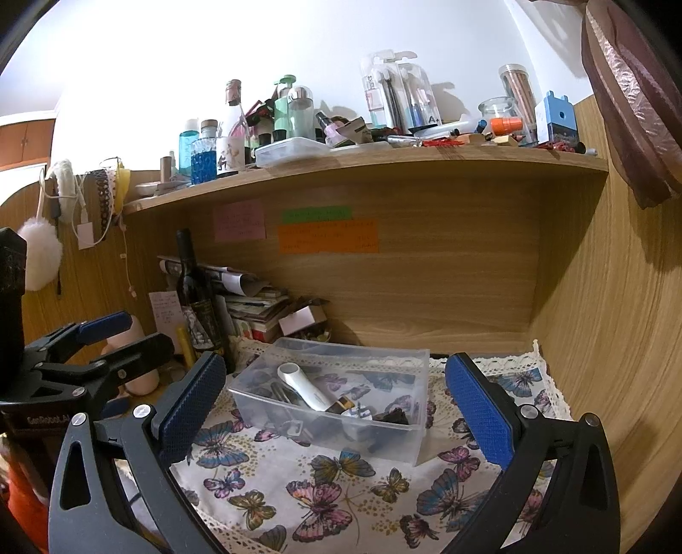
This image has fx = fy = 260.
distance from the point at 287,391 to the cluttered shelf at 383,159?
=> ~36.1 cm
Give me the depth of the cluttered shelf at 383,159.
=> ~23.7 cm
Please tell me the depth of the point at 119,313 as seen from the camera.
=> ~17.6 cm
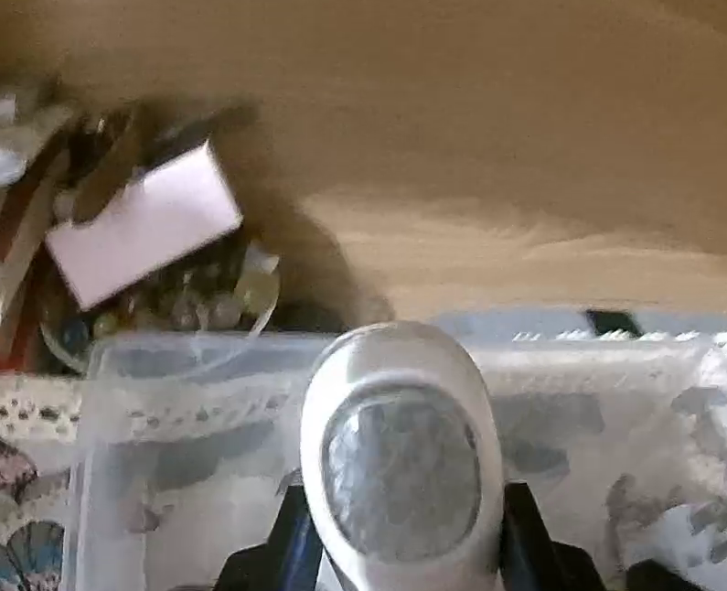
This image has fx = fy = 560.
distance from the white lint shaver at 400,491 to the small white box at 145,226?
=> ~14.9 cm
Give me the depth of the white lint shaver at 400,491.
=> ~9.4 cm
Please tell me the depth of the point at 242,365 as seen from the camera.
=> ~19.5 cm
